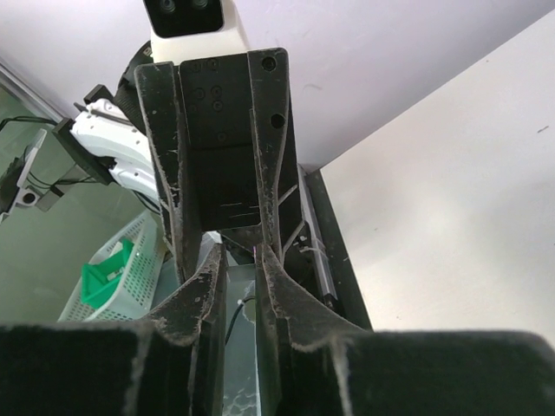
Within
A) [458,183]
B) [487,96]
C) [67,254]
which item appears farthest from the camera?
[67,254]

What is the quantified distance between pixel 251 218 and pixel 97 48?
0.592 metres

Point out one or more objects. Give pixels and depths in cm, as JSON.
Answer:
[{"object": "white basket", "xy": [143, 276], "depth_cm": 79.7}]

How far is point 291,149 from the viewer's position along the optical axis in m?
0.216

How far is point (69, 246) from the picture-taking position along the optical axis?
1.298 metres

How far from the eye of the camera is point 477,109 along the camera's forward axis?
1.861 ft

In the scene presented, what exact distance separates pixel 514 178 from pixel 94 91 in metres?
0.529

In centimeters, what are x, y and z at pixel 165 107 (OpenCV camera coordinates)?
(-5.9, -5.3, 19.0)

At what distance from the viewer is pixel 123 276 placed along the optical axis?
0.727 m

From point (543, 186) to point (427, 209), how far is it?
12.4 centimetres

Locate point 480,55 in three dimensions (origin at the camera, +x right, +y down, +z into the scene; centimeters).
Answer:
(36.6, -27.7, 70.1)

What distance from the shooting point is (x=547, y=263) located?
14.38 inches

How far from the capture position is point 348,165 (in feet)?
2.257

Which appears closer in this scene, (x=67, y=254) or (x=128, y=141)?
(x=128, y=141)

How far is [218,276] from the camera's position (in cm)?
10.6

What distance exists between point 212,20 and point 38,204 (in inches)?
30.52

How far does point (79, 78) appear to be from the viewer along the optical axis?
0.674m

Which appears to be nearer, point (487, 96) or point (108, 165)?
point (108, 165)
